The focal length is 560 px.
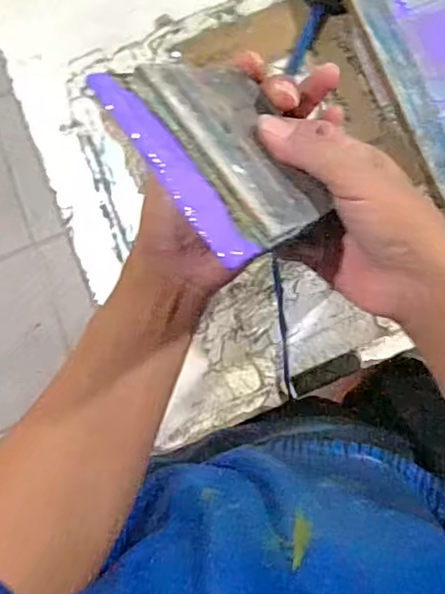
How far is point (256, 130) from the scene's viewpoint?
295mm

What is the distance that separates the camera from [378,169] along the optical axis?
0.29m

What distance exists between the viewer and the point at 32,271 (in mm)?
1578

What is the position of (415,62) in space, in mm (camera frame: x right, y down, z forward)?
(230, -283, 614)

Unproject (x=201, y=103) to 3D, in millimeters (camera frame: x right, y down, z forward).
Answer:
(-10, -100, 282)

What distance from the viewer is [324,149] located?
288 millimetres

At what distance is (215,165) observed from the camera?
0.27 m

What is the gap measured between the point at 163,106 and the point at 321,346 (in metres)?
0.44

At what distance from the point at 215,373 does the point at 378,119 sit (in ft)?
1.19

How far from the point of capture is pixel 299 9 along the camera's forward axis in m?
0.65

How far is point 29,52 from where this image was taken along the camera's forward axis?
69.9 cm

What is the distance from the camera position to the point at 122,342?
0.36 meters

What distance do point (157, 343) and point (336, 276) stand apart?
118 millimetres

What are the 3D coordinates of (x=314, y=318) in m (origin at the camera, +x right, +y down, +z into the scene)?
(0.112, 0.022, 0.664)

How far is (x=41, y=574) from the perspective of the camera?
1.150 feet

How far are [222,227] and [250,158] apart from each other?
0.166ft
